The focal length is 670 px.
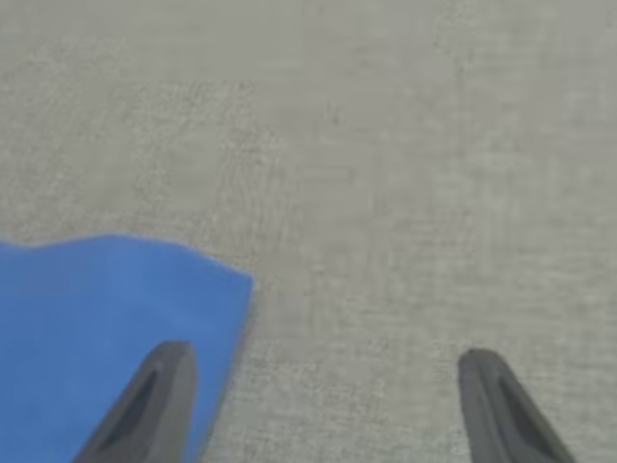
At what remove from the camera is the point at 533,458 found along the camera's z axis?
81 millimetres

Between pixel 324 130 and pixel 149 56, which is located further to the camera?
pixel 149 56

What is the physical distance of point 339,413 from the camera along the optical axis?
176 millimetres

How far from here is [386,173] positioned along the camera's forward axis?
228 millimetres

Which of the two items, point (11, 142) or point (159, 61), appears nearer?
point (11, 142)

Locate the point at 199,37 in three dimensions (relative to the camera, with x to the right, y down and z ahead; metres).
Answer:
(-0.047, -0.083, 0.297)

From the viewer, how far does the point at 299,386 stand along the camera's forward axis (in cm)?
18.2

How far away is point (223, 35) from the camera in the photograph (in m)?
0.295

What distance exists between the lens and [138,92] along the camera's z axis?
0.901 feet

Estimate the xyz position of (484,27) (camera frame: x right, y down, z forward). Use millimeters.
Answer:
(71, -81, 277)

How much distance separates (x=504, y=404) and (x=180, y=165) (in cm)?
17.6

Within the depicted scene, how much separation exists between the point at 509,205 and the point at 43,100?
19.0 cm

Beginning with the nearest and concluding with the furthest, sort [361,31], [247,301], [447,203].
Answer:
[247,301], [447,203], [361,31]

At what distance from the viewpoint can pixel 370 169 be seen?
230mm

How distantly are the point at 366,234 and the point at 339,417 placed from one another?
62mm

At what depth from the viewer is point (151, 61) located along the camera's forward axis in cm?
28.9

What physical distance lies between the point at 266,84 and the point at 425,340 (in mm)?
130

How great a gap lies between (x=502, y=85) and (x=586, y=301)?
97mm

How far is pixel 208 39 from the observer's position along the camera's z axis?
29.5cm

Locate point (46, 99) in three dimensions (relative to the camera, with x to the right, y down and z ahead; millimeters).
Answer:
(-108, -54, 280)

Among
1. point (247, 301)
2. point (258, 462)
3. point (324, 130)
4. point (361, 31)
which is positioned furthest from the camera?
point (361, 31)

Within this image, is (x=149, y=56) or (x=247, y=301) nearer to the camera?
(x=247, y=301)

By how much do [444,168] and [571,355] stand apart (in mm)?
77
